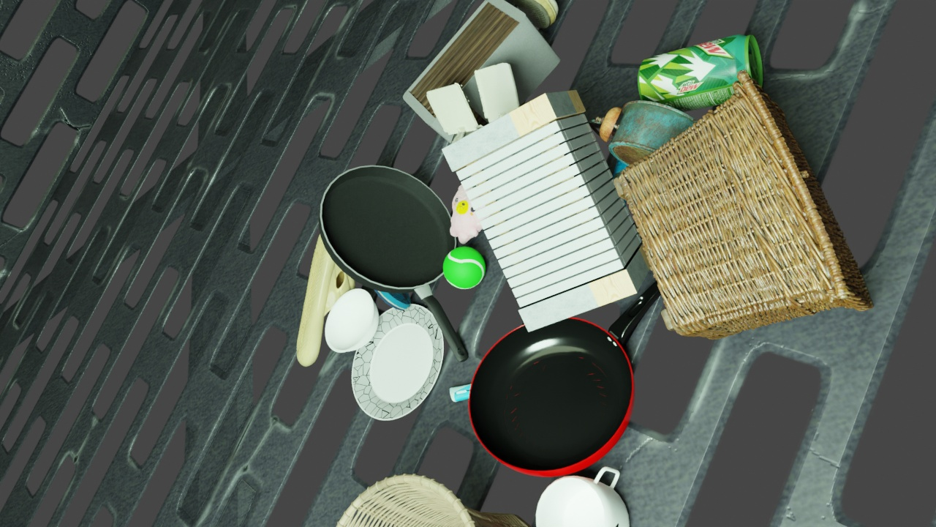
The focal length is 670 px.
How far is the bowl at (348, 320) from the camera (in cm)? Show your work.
Edge pixels: (352, 289), (352, 351)
Physical size across the view ≈ 10.4 cm
Size in the image = 351 - 289 = 62 px
Depth = focal length · physical size / size in the image = 670 · 10.4 / 62 = 112.4 cm
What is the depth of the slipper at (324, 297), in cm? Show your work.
Edge pixels: (322, 240), (298, 362)
Physical size across the view ≈ 22.0 cm
Size in the image = √((322 - 298)² + (362 - 240)²) = 124 px
Depth = focal length · physical size / size in the image = 670 · 22.0 / 124 = 118.9 cm
